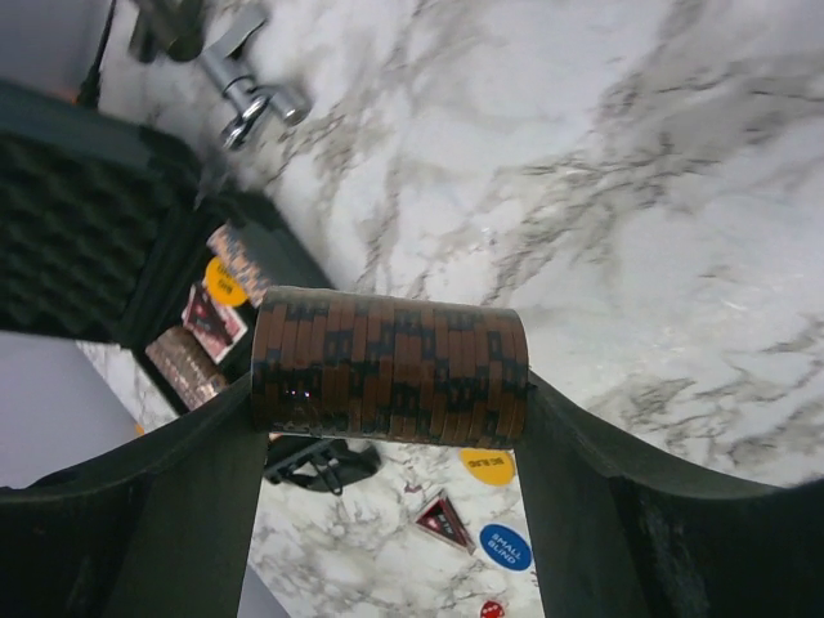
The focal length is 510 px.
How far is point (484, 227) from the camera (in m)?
0.321
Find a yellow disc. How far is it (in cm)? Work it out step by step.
Position in the image: (227, 292)
Opposite edges: (207, 267), (238, 305)
Size in pixels = √((238 - 207)² + (305 - 267)²) = 49 px
Actual size ≈ 4.5 cm
Distance = focal length · actual size / size in pixels = 510 · 4.5 / 49 = 46.8 cm
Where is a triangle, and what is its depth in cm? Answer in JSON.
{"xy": [439, 520], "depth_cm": 47.1}
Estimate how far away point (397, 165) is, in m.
0.337
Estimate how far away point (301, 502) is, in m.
0.632
